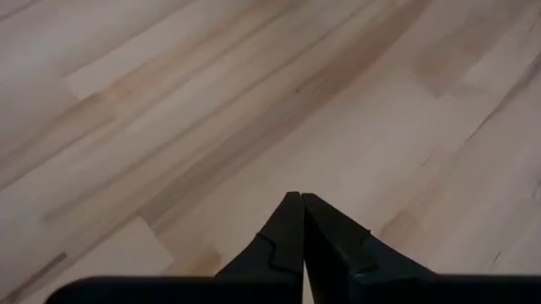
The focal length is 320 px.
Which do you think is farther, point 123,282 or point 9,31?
point 9,31

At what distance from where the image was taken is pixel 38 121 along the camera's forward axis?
0.763ft

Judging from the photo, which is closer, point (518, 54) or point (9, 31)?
point (9, 31)

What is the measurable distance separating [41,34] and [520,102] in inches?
17.38

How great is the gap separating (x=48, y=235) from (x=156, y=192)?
0.075 m

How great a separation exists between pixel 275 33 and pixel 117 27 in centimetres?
13.3

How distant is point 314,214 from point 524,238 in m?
0.300

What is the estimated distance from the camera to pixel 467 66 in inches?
12.67

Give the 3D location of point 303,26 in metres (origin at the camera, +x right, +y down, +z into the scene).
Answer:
(0.031, -0.116, 0.296)

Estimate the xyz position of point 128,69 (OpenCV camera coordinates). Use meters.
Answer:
(-0.113, -0.066, 0.255)

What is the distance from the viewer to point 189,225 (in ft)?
0.772

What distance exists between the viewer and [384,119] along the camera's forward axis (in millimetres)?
288

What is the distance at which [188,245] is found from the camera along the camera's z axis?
9.12 inches

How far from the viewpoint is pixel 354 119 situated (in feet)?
0.926

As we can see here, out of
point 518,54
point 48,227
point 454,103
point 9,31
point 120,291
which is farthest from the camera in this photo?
point 518,54

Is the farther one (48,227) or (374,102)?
(374,102)

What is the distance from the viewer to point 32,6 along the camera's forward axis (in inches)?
9.92

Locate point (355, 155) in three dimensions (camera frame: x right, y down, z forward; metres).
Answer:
(0.072, 0.003, 0.274)

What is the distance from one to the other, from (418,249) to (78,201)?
264 millimetres

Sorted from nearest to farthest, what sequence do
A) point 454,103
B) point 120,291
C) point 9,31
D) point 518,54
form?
1. point 120,291
2. point 9,31
3. point 454,103
4. point 518,54

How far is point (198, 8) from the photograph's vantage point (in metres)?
0.280

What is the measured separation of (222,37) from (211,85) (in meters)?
0.047

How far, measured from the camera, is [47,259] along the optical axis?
213 millimetres
